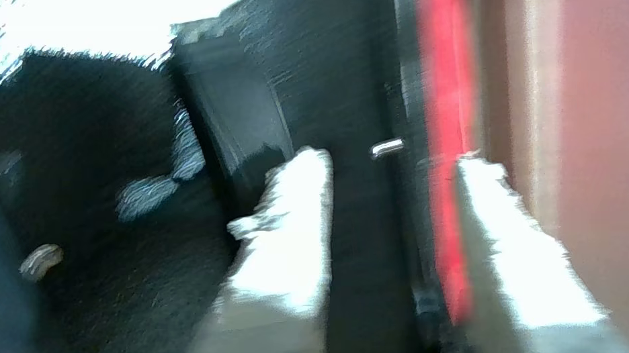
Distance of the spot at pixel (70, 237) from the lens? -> about 15.7 cm
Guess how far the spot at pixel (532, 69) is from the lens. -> about 35.8 cm
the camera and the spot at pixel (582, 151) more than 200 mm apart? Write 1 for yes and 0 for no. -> 1
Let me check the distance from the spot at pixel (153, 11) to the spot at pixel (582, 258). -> about 38.8 cm
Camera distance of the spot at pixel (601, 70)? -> about 31.6 cm
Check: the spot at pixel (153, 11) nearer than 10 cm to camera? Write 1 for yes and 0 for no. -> 0
